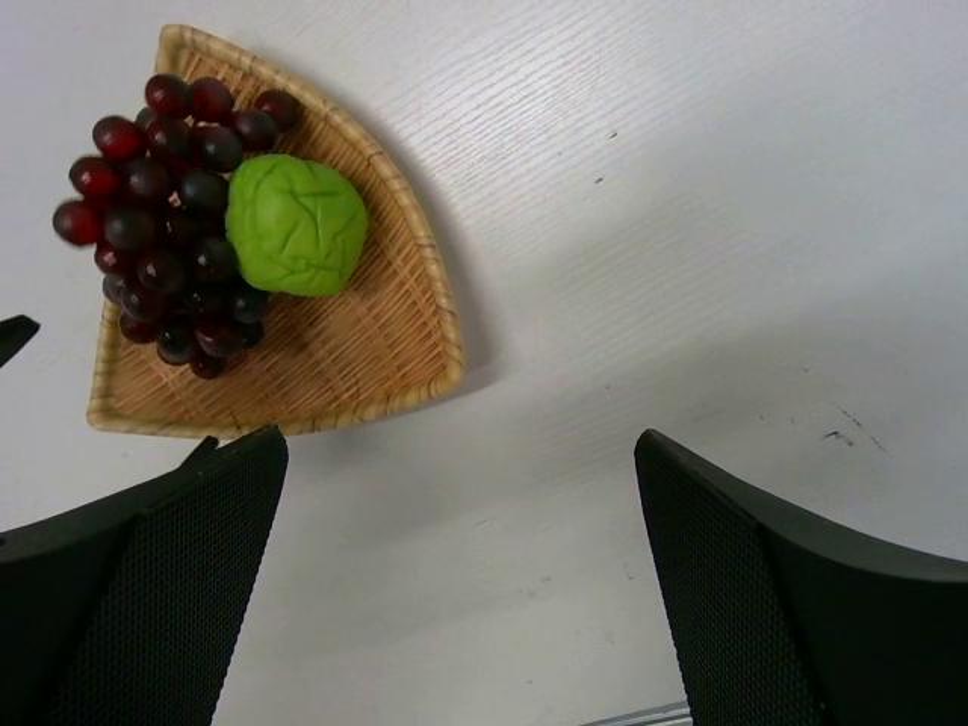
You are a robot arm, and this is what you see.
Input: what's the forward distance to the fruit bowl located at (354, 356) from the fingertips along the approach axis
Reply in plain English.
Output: The approach depth from the fingertips to the fruit bowl located at (354, 356) is about 140 mm.
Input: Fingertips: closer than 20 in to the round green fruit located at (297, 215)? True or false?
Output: true
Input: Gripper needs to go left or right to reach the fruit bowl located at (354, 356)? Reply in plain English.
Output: From the hand's current position, the fruit bowl located at (354, 356) is to the left.
